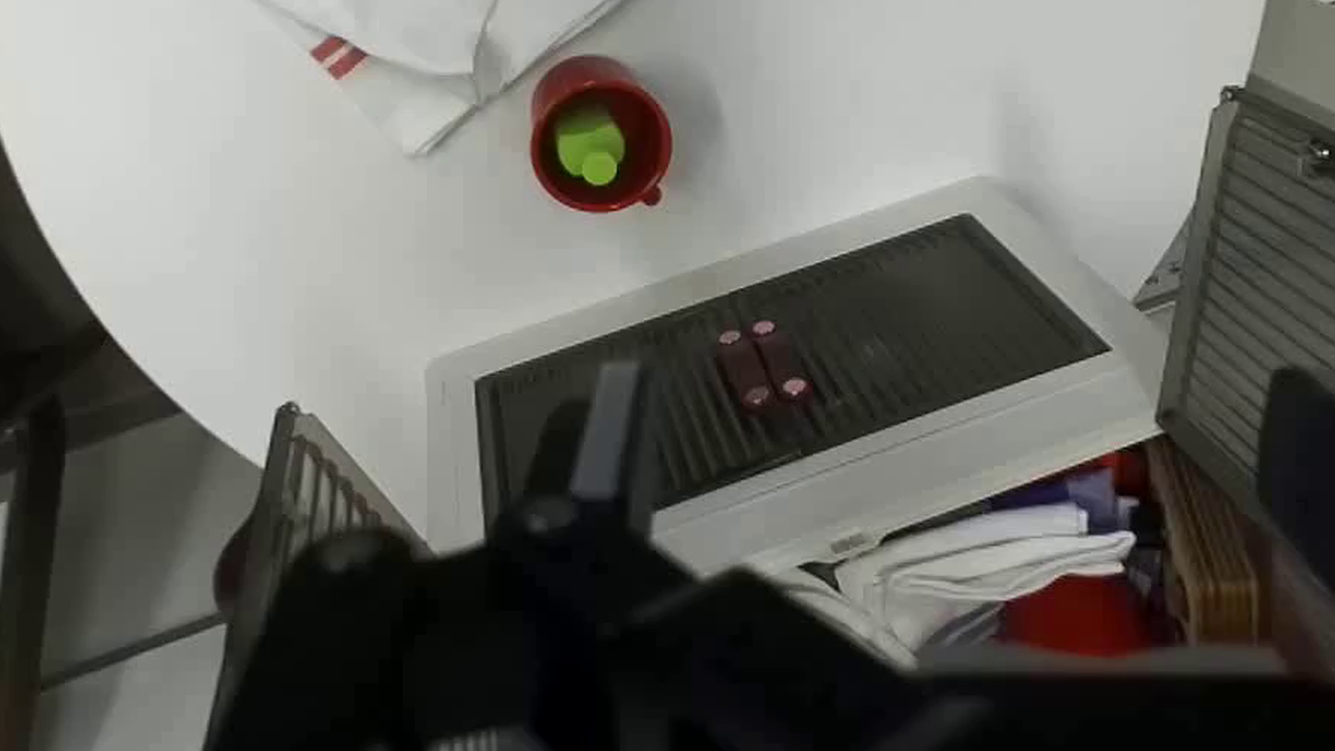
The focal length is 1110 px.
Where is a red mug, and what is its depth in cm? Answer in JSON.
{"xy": [590, 83], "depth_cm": 72.0}
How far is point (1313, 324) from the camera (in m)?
0.498
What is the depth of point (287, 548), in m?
0.442
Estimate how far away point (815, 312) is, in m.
0.792
